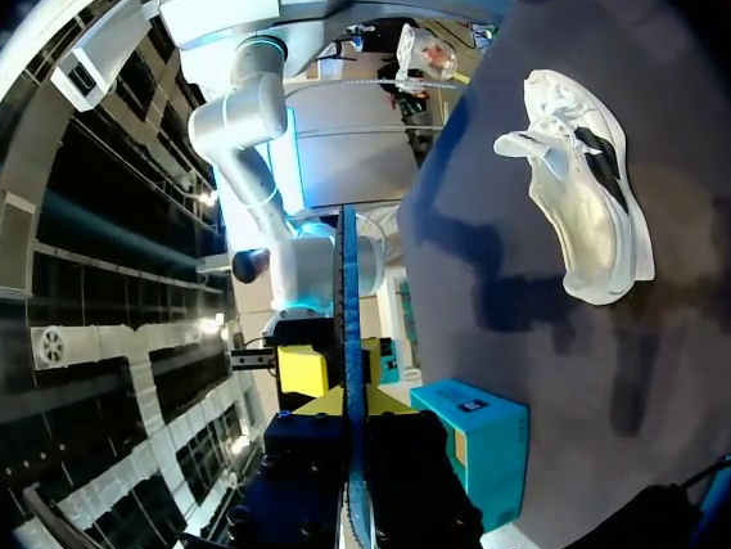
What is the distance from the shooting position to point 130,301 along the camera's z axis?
328.7 cm

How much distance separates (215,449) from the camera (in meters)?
4.663

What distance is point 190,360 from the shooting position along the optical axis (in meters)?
4.670

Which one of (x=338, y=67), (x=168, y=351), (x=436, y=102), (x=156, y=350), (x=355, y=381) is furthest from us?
(x=168, y=351)

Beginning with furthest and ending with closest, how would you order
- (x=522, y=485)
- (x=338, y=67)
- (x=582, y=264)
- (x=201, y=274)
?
(x=201, y=274) > (x=338, y=67) > (x=522, y=485) > (x=582, y=264)

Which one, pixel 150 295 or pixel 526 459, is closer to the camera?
pixel 526 459

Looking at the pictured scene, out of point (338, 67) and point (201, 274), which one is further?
point (201, 274)

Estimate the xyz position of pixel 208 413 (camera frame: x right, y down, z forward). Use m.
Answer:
(-3.499, 3.101, 4.769)

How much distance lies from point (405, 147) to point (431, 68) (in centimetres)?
91.0

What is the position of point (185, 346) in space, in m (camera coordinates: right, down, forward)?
(-3.705, 1.468, 4.577)

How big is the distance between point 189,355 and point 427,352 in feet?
18.272

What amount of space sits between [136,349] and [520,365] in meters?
5.079

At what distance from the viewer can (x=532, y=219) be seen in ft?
1.210

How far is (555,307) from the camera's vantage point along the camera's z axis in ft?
1.108

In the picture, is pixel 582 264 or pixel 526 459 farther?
pixel 526 459

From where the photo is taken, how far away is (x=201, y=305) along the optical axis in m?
5.305

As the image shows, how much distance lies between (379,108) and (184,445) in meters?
6.461

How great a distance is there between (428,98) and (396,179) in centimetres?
86.9

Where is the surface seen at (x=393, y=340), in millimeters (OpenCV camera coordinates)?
(190, 436, 1769)

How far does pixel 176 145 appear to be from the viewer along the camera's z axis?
433.4 cm

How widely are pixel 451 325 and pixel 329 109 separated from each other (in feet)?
8.305

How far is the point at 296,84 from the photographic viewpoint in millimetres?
2446

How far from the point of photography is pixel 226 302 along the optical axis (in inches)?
238.82
